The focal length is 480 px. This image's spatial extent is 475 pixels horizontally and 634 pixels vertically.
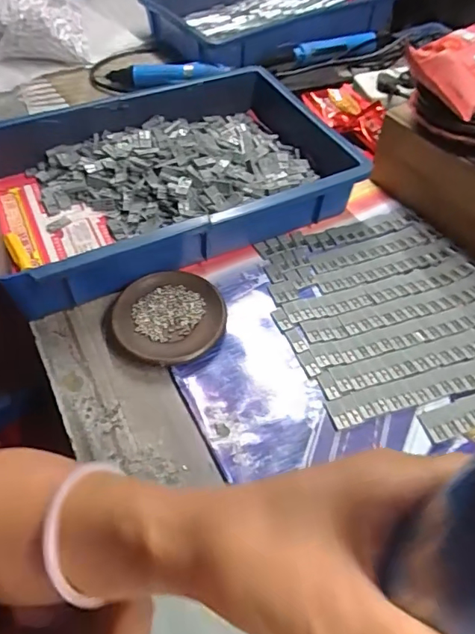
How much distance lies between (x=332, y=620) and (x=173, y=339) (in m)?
0.358

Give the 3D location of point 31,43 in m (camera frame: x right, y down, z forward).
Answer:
(-0.380, -0.504, 0.842)

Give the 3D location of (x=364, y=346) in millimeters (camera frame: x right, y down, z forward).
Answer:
(128, 29, 489)

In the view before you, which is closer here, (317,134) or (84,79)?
(317,134)

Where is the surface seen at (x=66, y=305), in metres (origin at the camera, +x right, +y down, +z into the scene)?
(-0.181, -0.013, 0.508)

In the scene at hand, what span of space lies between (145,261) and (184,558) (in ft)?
1.161

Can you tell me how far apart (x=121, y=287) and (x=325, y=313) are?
223 mm

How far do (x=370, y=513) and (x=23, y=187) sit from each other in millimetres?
613

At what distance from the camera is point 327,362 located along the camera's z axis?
480 mm

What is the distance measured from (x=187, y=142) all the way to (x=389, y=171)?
0.885ft

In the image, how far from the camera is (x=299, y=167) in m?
0.641

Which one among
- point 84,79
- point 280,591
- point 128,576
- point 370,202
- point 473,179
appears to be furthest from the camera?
point 84,79

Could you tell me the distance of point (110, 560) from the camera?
0.214 m

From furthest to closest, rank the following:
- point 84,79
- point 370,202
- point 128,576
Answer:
point 84,79, point 370,202, point 128,576

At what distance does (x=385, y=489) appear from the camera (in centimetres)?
16.7

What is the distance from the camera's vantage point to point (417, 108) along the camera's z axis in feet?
1.728

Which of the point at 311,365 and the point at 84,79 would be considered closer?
the point at 311,365

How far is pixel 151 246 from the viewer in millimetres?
476

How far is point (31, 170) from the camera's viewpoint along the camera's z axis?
2.109 feet

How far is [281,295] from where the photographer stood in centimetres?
52.8

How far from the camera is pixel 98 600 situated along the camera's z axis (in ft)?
0.819

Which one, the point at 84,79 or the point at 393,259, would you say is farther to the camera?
the point at 84,79

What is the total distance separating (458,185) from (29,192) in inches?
21.15
